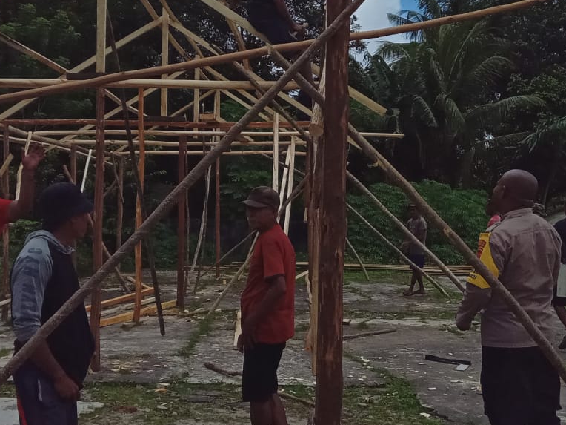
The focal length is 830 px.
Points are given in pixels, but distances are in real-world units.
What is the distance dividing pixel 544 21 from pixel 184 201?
2250 cm

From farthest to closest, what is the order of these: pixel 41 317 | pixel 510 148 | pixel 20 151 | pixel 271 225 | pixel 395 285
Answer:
1. pixel 510 148
2. pixel 395 285
3. pixel 20 151
4. pixel 271 225
5. pixel 41 317

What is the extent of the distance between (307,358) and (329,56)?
210 inches

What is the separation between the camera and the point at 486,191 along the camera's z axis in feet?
71.9

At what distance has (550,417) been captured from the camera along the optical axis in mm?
4261

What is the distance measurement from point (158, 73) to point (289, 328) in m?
1.66

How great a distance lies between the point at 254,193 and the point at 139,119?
3975 millimetres

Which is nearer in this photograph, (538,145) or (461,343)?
(461,343)

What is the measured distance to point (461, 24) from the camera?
21.9 meters

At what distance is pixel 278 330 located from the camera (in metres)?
4.54

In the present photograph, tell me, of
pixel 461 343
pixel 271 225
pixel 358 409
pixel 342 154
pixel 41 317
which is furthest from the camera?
pixel 461 343

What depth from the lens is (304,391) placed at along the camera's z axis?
645 cm

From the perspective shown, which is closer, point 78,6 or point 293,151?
point 293,151

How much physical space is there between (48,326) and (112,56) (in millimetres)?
7036

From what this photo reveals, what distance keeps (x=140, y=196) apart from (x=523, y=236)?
4.63 metres

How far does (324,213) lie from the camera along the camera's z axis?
9.26ft

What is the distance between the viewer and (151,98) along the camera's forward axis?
1986 cm

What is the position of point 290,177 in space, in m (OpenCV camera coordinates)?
(0.09, -0.39, 9.28)

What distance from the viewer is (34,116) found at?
55.6 ft

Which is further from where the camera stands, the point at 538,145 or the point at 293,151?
the point at 538,145

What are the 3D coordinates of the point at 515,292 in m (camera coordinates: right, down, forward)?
(1.22, 0.42, 4.30)

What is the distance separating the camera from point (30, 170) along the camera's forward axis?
14.6 feet

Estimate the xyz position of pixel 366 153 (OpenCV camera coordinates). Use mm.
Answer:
(317, -226, 3128)
